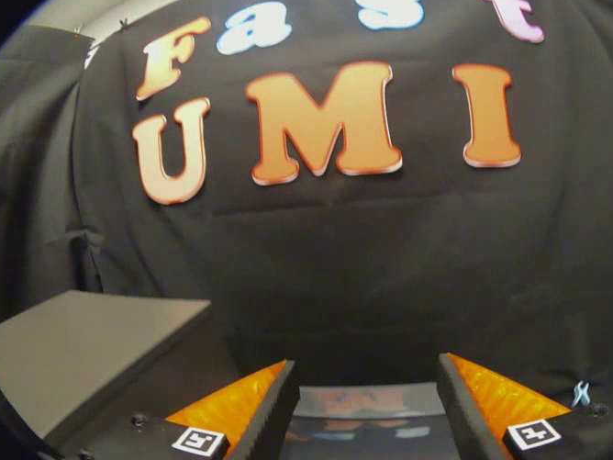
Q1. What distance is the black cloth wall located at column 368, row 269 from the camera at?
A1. 73.0 cm

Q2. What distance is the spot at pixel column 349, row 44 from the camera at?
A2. 62.7 cm

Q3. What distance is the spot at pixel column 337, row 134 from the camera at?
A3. 67.7 cm

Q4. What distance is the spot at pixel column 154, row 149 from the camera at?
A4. 81.1 cm

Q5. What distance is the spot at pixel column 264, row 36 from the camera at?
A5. 67.9 cm

